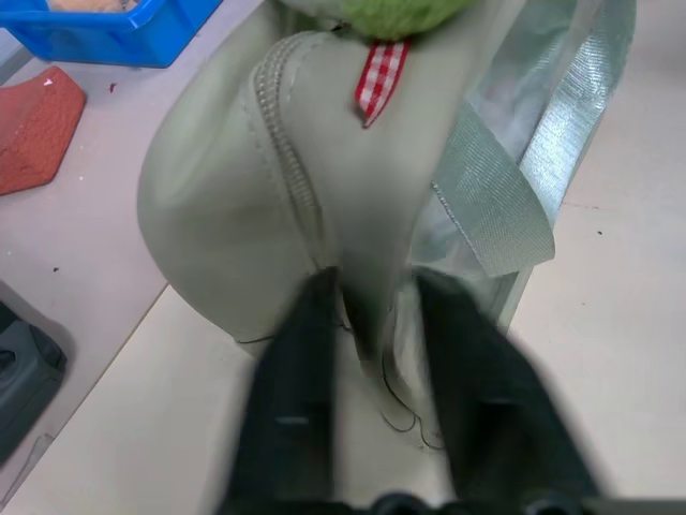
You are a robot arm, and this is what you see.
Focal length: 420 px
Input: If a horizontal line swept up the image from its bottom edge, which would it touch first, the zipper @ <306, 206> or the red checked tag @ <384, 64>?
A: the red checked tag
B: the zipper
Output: B
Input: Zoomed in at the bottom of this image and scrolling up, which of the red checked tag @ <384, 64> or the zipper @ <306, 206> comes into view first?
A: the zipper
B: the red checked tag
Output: A
